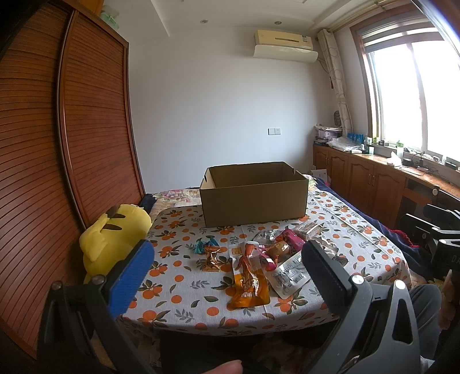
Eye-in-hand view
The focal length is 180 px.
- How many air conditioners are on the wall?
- There is one air conditioner on the wall.
- Can you tell whether the open cardboard box at (253, 201) is broader than 380 mm? (yes/no)
- No.
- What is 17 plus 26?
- 43
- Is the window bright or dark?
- Very bright, overexposed
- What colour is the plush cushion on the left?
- The plush cushion is yellow.
